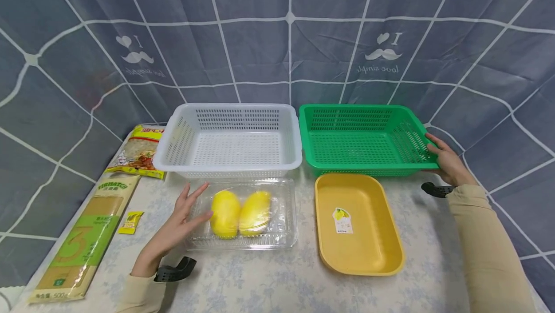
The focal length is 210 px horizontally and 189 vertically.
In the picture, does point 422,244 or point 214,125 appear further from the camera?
point 214,125

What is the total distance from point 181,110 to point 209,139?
12.0cm

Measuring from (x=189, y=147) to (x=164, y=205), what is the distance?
19.6 centimetres

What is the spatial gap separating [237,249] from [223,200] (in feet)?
0.39

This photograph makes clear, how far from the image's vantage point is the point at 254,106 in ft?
2.07

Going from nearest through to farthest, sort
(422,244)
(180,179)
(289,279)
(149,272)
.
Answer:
(149,272)
(289,279)
(422,244)
(180,179)

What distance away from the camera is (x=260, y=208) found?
45.7cm

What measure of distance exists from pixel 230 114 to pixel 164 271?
1.519 feet

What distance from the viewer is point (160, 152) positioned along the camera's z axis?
50.3 centimetres

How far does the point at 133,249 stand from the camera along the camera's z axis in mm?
455

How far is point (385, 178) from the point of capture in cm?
59.8

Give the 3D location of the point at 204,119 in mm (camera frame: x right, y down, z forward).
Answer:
(-228, -128, 658)

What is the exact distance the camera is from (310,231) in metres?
0.49

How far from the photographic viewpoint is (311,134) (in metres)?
0.69

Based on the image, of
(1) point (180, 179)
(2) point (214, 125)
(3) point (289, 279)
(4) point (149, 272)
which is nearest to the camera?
(4) point (149, 272)

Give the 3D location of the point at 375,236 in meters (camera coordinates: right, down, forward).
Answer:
(0.225, 0.204, 0.476)

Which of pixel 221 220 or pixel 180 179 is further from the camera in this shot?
pixel 180 179

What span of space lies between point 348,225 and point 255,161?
309 mm

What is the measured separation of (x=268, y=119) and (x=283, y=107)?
6.7cm

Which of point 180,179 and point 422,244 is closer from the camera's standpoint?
point 422,244

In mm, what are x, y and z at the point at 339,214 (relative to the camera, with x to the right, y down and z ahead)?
(151, 156, 506)

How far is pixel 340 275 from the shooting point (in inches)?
16.70

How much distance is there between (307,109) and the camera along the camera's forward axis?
0.64 m
